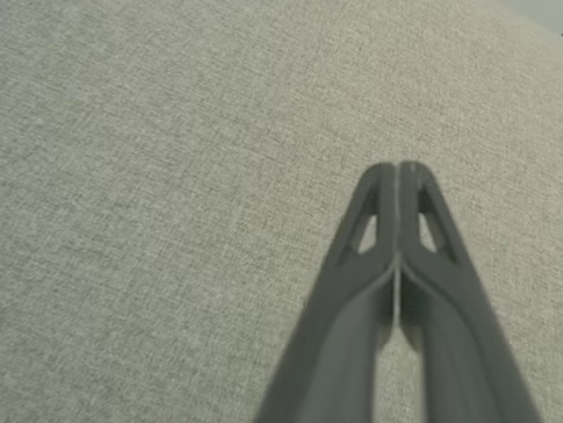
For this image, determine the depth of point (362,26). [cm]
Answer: Estimated at 29.7 centimeters.
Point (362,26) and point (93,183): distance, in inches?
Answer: About 6.7 inches, straight-line.
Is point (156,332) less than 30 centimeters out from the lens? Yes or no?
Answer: yes
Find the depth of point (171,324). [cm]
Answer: It's about 17.9 centimeters away.
